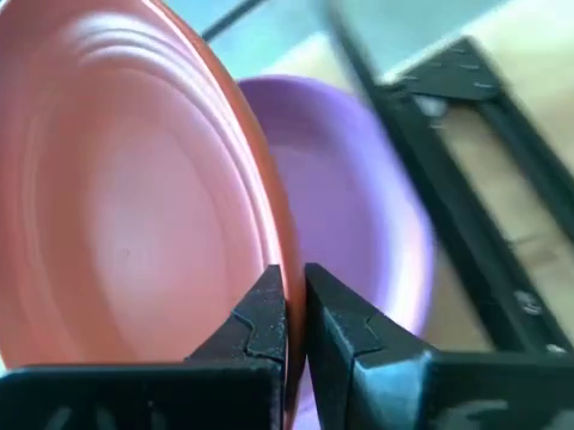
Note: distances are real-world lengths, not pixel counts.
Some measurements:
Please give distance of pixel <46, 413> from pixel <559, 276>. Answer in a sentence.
The 3D distance between pixel <46, 413> and pixel <559, 276> comes to 32.6 centimeters.

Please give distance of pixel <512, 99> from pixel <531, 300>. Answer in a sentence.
The 3D distance between pixel <512, 99> and pixel <531, 300> comes to 15.4 centimeters.

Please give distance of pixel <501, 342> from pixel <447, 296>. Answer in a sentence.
The 3D distance between pixel <501, 342> and pixel <447, 296> comes to 4.5 centimeters.

